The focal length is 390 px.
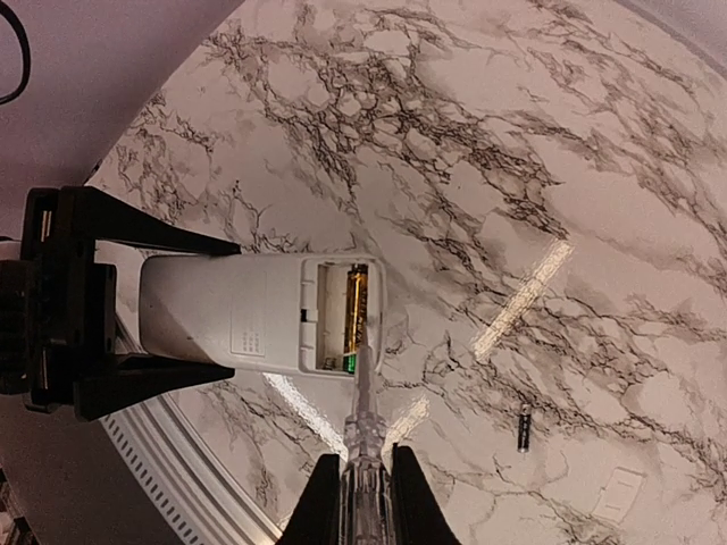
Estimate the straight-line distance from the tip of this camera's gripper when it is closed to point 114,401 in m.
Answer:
0.118

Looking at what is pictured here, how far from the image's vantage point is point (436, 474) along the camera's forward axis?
0.301 meters

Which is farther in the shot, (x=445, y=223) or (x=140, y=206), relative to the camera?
(x=140, y=206)

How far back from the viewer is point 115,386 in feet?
0.471

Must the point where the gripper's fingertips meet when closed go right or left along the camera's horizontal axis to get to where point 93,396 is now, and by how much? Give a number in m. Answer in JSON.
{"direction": "left", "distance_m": 0.115}

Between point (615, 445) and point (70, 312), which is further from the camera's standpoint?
point (615, 445)

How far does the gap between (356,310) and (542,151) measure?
27.3 centimetres

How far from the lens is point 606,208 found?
0.302 m

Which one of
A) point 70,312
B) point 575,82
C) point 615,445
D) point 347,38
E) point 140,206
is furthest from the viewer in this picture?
point 140,206

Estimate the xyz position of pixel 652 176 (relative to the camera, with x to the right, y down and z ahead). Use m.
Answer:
(0.285, -0.089, 0.292)

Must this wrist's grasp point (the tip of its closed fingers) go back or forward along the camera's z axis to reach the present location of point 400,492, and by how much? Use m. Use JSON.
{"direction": "back", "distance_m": 0.022}

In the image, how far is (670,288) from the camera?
27.2cm

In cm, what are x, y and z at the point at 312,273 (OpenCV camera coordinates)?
(-1.7, 0.1, 16.3)

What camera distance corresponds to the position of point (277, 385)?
35.4 cm

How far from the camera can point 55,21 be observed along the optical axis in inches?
13.53

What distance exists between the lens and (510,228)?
12.74 inches

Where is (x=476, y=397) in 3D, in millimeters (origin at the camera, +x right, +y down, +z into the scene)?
(102, 107, 305)

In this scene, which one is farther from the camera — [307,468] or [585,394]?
[307,468]

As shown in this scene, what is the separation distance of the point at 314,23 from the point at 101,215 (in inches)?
16.34

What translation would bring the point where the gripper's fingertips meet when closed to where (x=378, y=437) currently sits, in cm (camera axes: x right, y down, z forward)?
(0.4, -0.6, 0.6)

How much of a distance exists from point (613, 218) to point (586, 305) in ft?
0.279

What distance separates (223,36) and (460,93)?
354mm

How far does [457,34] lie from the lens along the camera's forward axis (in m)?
0.374

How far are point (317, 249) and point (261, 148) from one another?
0.456 feet

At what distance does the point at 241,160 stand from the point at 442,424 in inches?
13.36

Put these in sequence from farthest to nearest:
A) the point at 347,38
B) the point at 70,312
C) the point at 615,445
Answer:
the point at 347,38, the point at 615,445, the point at 70,312

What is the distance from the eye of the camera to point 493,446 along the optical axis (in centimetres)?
29.3
